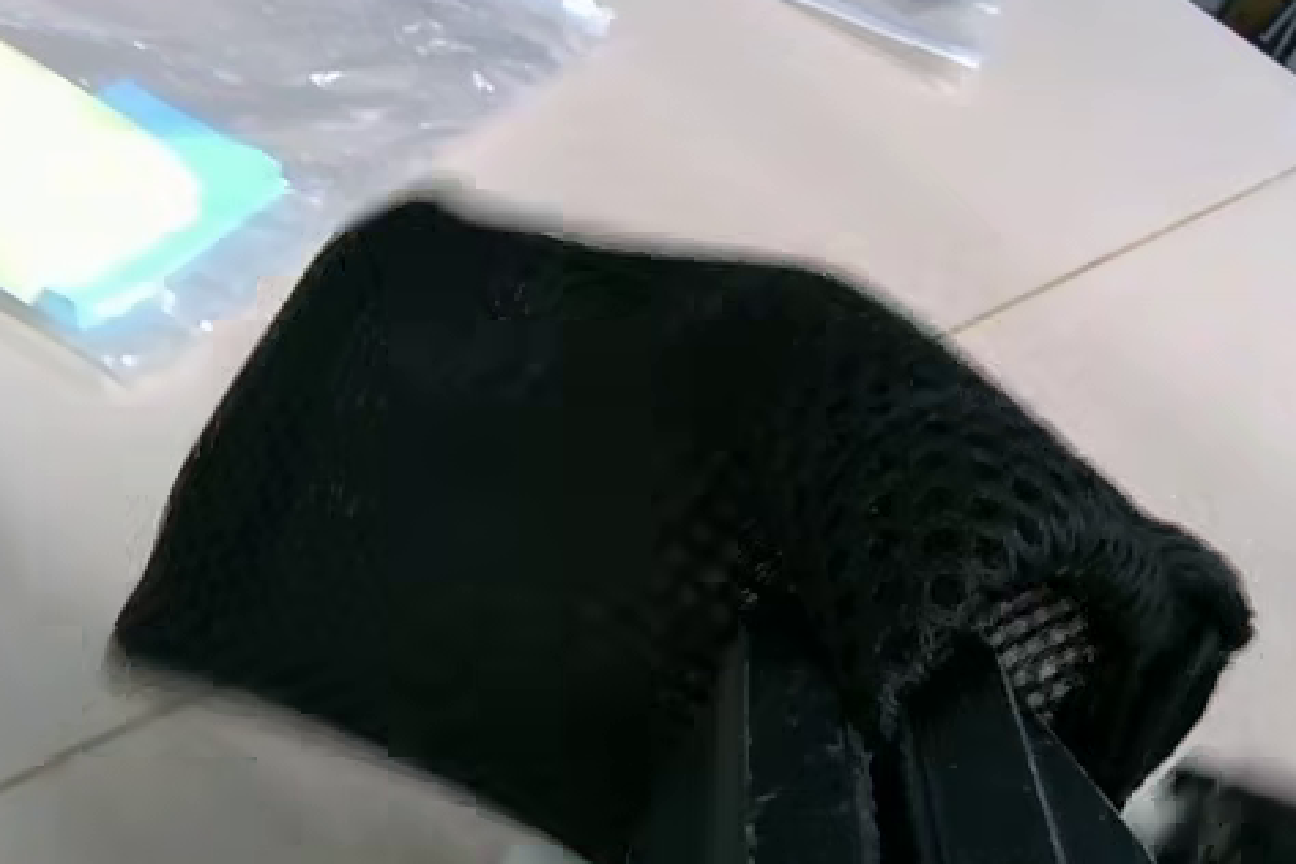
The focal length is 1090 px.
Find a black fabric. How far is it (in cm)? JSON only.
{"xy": [375, 523], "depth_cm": 12.1}
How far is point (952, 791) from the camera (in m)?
0.065
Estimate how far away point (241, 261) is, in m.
0.266
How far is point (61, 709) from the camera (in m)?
0.192
